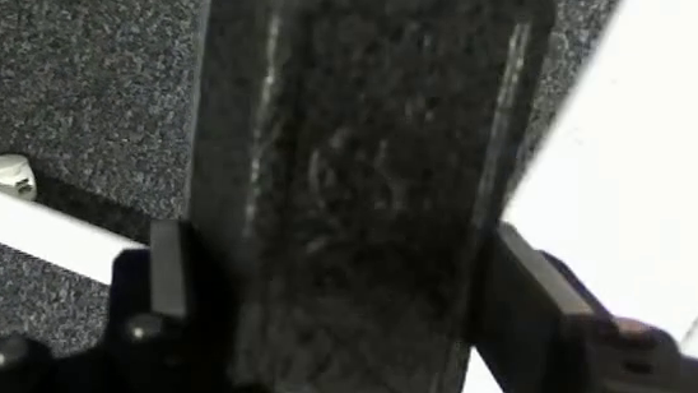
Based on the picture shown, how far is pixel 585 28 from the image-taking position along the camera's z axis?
976 mm

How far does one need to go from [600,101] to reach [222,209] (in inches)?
5.37

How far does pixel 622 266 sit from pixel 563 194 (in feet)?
0.087

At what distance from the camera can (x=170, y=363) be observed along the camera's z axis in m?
0.114

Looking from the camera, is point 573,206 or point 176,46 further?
point 176,46

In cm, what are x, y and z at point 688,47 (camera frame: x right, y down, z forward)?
(8.4, -3.8, 25.4)

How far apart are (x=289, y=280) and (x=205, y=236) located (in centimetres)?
1.6

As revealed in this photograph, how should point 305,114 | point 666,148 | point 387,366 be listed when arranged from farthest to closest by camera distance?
point 666,148
point 387,366
point 305,114

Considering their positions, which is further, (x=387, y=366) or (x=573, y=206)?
(x=573, y=206)

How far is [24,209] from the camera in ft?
3.021

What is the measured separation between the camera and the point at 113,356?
11.5 centimetres

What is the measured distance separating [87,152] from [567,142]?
2.592ft

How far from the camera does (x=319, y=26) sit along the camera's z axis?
140mm

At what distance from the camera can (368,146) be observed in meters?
0.149

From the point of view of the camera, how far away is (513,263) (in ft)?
0.517

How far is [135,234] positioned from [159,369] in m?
0.923

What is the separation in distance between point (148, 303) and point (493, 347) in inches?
2.45

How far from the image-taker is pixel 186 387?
0.108 meters

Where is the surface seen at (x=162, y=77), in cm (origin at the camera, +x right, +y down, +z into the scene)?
(-19.6, -12.6, 95.0)

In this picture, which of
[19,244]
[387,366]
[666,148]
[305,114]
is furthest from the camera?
[19,244]

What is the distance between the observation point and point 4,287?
1.024 m

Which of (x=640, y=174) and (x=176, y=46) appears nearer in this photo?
(x=640, y=174)

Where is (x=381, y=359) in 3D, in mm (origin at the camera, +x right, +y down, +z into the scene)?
(5, 28, 165)
